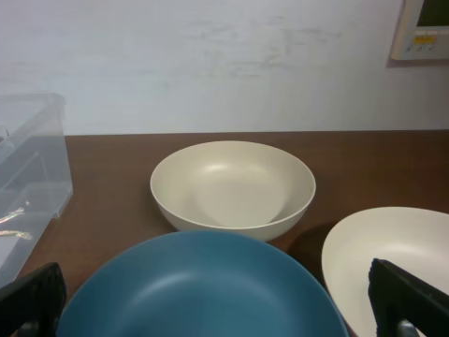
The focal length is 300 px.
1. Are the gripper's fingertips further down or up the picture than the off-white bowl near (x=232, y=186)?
In the picture, the gripper's fingertips appear further down.
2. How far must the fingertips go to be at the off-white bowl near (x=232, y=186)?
Around 35.1cm to the off-white bowl near (x=232, y=186).
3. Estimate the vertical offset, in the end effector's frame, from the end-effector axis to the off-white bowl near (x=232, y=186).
The gripper should go 13.9cm down.
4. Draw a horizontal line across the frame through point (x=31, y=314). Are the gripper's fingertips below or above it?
In the frame, the gripper's fingertips are above point (x=31, y=314).
